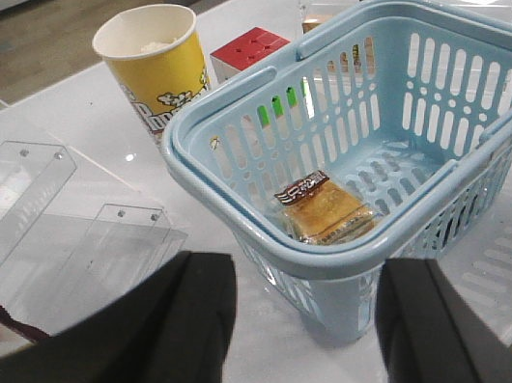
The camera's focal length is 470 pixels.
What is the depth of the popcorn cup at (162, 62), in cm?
54.2
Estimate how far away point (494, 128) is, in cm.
35.0
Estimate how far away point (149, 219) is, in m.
0.586
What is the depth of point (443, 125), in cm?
54.4
